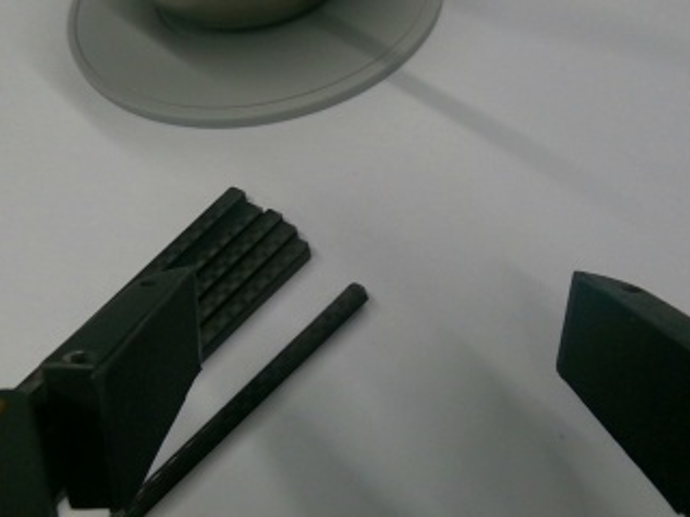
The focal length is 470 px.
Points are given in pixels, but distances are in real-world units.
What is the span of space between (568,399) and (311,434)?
64mm

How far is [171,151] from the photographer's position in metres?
0.162

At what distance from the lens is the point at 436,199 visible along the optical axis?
0.479ft

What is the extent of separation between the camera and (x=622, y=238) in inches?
5.36

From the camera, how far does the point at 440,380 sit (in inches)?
4.71

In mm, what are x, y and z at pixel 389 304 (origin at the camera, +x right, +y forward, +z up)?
(12, 130, -13)

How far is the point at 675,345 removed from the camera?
0.221 ft

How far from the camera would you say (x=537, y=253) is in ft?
0.444

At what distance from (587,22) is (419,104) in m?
0.078

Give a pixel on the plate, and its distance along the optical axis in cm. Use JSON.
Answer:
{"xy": [246, 74], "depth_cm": 17.2}

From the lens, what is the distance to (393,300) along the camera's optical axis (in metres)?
0.131

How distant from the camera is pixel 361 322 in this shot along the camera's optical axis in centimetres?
12.8

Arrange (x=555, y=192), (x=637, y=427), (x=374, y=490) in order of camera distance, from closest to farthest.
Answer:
(x=637, y=427), (x=374, y=490), (x=555, y=192)

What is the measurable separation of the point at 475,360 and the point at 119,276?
0.105 m

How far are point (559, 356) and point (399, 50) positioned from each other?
12.3cm

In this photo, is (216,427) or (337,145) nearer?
(216,427)

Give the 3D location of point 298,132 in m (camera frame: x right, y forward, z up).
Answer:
(-0.016, 0.163, 0.044)

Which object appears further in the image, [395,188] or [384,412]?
[395,188]
